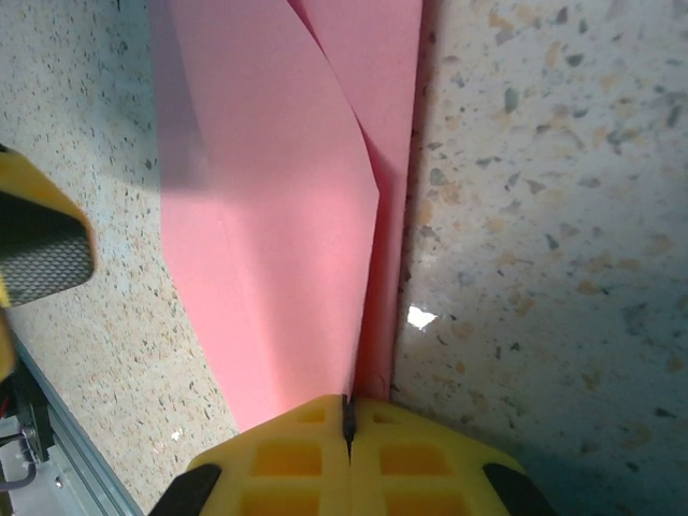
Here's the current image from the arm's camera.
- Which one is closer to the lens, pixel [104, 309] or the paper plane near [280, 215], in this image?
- the paper plane near [280, 215]
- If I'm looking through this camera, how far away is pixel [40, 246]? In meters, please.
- I'd estimate 0.092 meters.
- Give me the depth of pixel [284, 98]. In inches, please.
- It's about 3.4 inches away.
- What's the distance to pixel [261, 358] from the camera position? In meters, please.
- Roughly 0.113 meters from the viewpoint.
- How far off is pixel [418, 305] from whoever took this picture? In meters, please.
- Depth: 0.078 meters.
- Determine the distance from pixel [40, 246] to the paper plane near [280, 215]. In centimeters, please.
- I'd say 5.4 centimeters.
